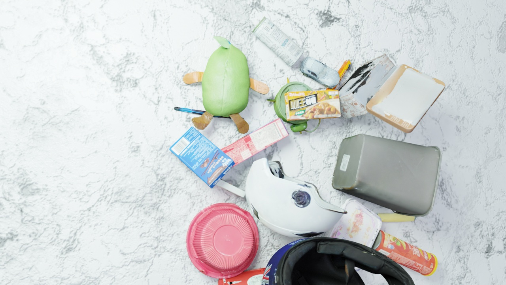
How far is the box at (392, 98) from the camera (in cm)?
99.0
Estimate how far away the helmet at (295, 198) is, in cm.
90.3
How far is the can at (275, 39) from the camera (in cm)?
100.4
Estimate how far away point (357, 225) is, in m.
1.003
